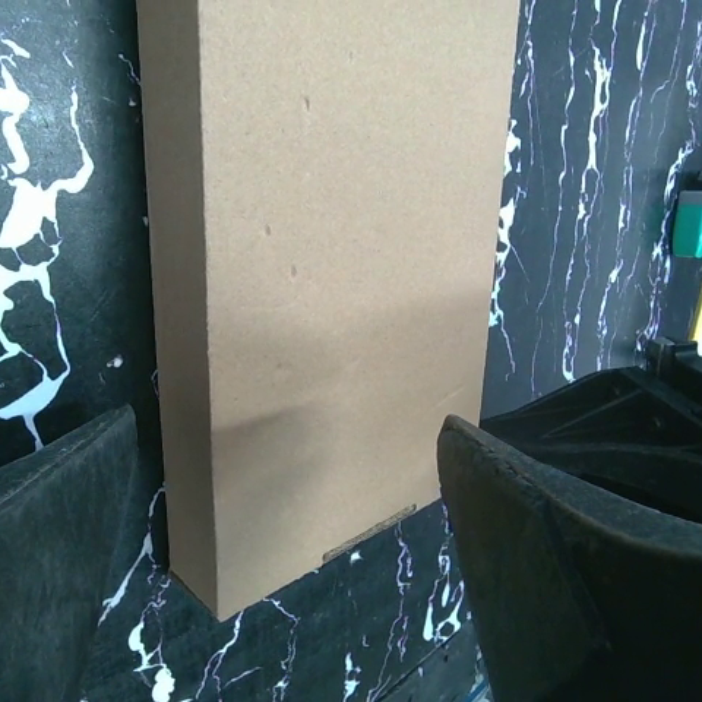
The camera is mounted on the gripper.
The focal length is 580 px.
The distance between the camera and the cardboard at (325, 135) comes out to 0.148 m.
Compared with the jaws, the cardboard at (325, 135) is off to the right.
